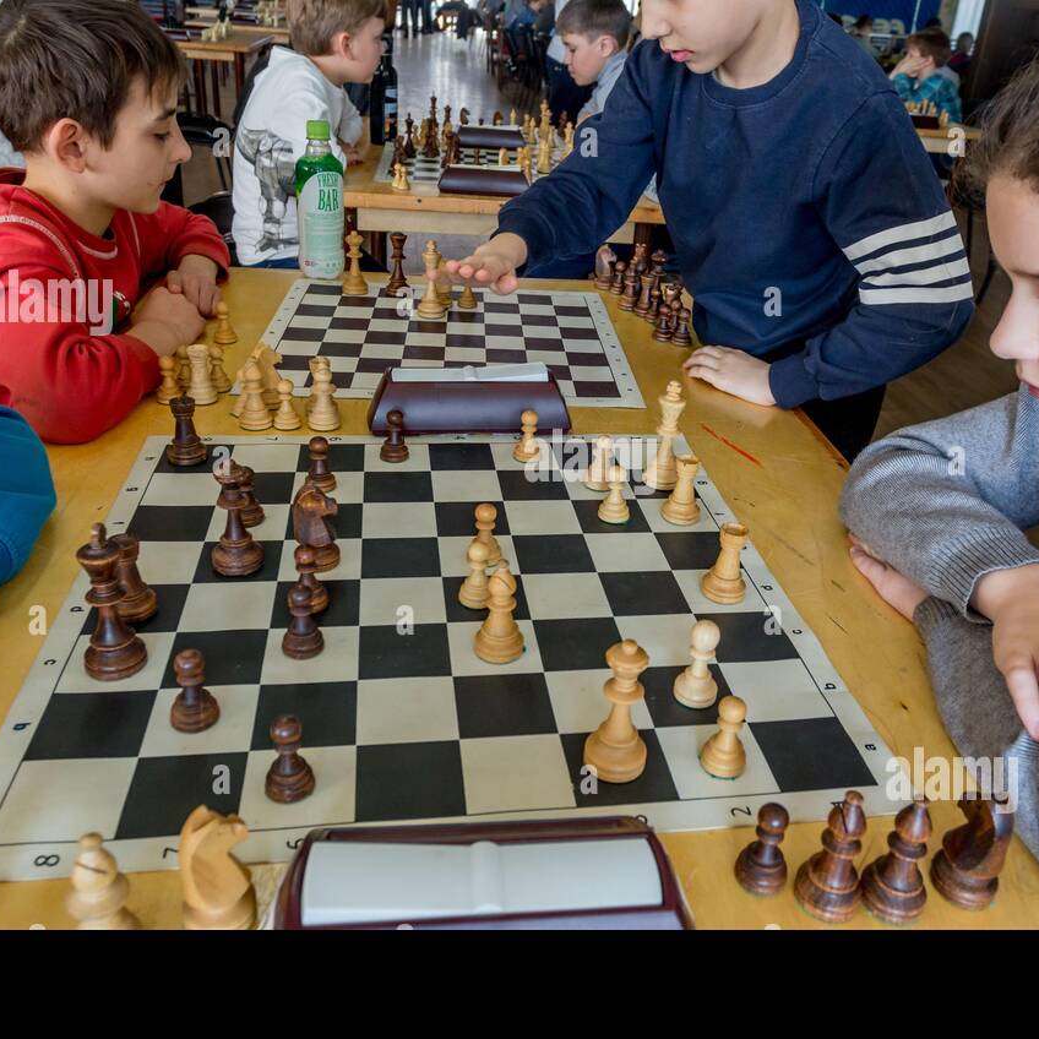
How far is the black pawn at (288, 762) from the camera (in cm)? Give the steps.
Edge pixels: (289, 715), (288, 804)
Actual size ≈ 6.5 cm
Size in pixels = √((289 - 288)² + (804 - 715)²) = 89 px
Focal length ≈ 970 px
Depth = focal length · actual size / size in pixels = 970 · 6.5 / 89 = 70.8 cm
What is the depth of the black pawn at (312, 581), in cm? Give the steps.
Edge pixels: (298, 546), (322, 615)
Actual size ≈ 6.6 cm
Size in pixels = √((322 - 298)² + (615 - 546)²) = 73 px
Depth = focal length · actual size / size in pixels = 970 · 6.6 / 73 = 87.7 cm
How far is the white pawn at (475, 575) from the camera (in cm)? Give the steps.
Edge pixels: (476, 538), (469, 609)
Actual size ≈ 6.8 cm
Size in pixels = √((476 - 469)² + (609 - 538)²) = 71 px
Depth = focal length · actual size / size in pixels = 970 · 6.8 / 71 = 92.9 cm
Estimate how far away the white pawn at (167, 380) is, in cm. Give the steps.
Edge pixels: (168, 355), (168, 404)
Actual size ≈ 6.7 cm
Size in pixels = 404 - 355 = 49 px
Depth = focal length · actual size / size in pixels = 970 · 6.7 / 49 = 132.6 cm
